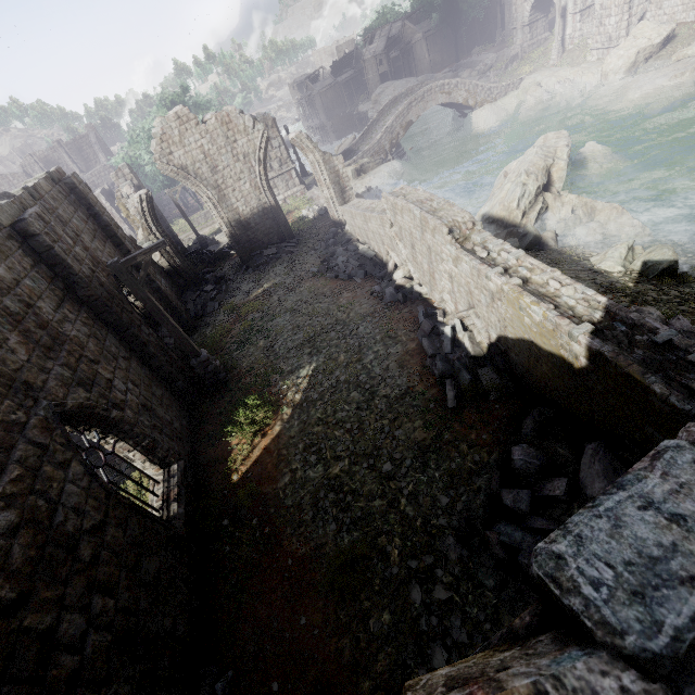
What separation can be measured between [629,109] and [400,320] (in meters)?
25.8

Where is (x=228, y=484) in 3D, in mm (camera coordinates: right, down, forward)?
(-2826, 3264, 8258)

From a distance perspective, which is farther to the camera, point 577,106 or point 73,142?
point 73,142

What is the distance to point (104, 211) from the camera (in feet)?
43.5

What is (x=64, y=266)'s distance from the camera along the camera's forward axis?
8.33m

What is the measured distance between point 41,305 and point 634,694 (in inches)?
374

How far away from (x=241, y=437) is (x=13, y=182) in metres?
58.3

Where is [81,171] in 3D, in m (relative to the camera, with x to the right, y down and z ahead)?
(-40.88, -27.17, 53.50)

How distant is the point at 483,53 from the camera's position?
46.3 m

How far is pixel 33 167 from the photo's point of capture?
5122cm

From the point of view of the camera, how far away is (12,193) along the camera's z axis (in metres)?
8.44

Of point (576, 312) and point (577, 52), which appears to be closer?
point (576, 312)

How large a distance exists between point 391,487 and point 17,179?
6241 cm

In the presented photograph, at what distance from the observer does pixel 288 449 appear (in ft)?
27.7

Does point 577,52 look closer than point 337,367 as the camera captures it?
No

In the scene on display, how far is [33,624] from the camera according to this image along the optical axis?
151 inches

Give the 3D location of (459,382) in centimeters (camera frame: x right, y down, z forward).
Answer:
(251, 79, 776)

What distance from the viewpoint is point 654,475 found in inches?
36.7

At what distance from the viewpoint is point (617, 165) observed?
18672mm

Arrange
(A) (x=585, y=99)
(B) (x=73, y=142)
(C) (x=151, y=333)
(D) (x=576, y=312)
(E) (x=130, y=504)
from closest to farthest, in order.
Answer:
(D) (x=576, y=312) → (E) (x=130, y=504) → (C) (x=151, y=333) → (A) (x=585, y=99) → (B) (x=73, y=142)

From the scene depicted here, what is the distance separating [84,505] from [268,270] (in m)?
14.5

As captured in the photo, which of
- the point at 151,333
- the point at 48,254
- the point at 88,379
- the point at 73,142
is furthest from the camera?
the point at 73,142

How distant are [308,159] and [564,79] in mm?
25909
